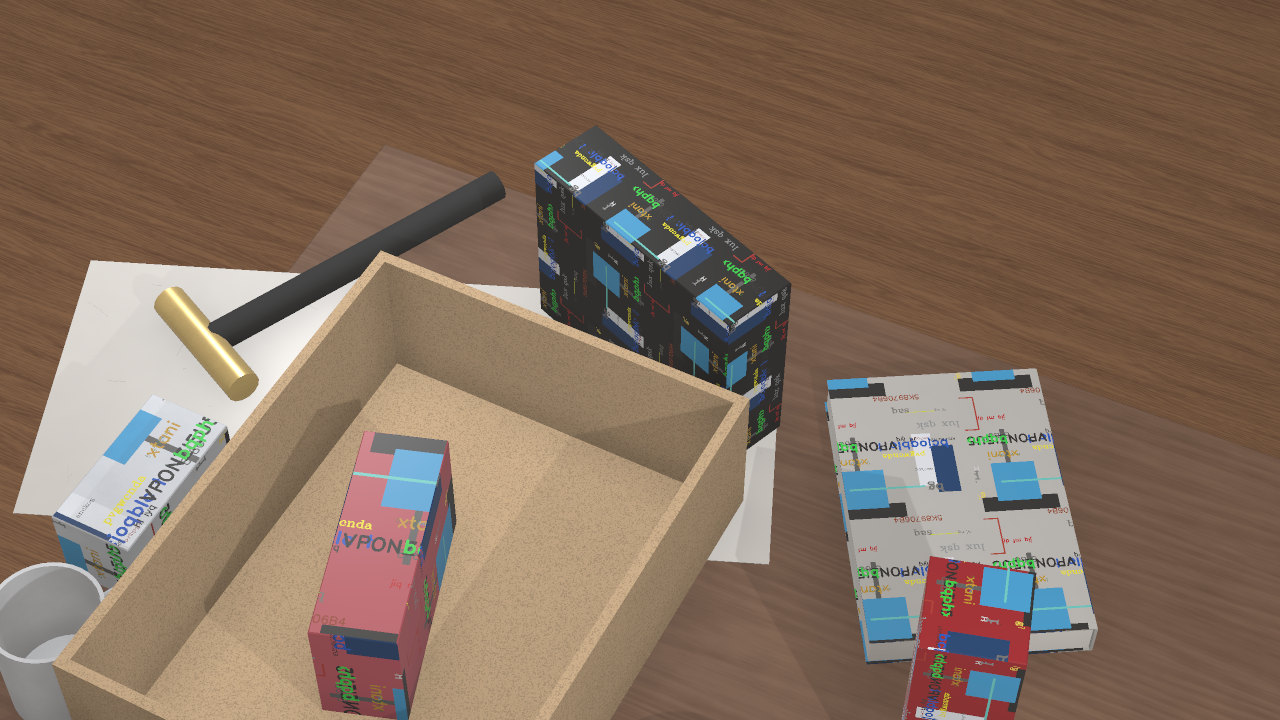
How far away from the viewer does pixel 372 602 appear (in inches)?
60.52

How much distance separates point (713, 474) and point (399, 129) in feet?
4.41

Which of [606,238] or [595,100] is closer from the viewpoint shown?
[606,238]

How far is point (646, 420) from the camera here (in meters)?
1.69

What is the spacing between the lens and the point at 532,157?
282.8 centimetres

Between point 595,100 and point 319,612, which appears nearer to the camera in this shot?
point 319,612

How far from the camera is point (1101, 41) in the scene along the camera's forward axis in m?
2.96

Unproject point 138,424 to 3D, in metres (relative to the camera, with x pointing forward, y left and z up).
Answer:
(1.674, 0.360, -0.046)

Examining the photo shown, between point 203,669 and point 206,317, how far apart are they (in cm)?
30.9

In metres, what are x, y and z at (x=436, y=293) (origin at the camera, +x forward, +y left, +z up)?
(1.700, 0.148, 0.048)

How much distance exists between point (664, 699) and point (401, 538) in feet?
0.70

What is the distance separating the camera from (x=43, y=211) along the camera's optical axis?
2.77 m

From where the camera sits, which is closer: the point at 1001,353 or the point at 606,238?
the point at 606,238

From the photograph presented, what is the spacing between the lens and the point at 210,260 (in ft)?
8.92

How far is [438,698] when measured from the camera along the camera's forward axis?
1.60 meters

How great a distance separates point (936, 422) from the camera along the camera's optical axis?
5.669ft

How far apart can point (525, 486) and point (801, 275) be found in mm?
1043

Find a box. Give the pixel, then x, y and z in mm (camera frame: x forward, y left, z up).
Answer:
[658, 275], at (1649, -13, 60)
